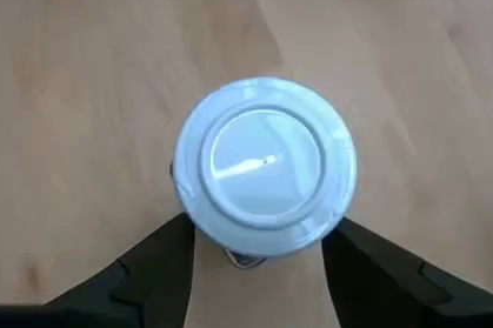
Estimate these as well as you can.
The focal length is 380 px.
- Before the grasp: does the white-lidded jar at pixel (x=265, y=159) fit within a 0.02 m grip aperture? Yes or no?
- no
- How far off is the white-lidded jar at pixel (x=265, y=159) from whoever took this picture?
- I'd estimate 0.092 m.
